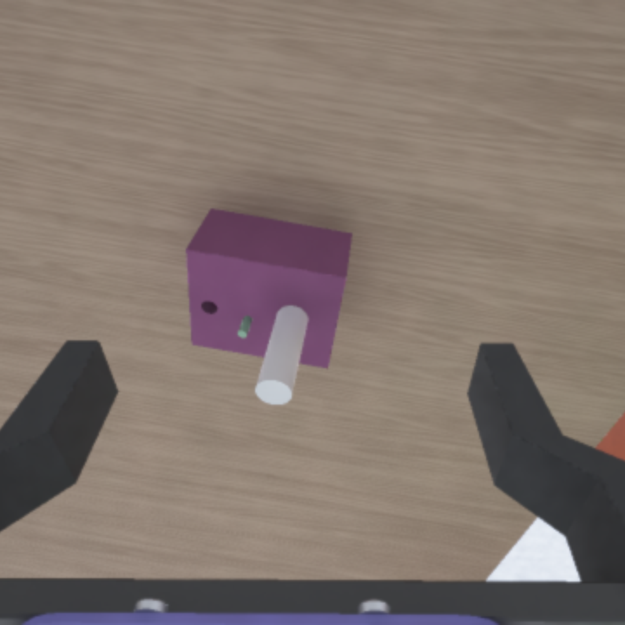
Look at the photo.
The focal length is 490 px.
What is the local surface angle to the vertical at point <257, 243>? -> 0°
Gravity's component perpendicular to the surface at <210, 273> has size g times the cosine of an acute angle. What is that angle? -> 0°
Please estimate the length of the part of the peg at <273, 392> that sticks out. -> 46 mm
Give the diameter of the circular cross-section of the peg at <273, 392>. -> 15 mm
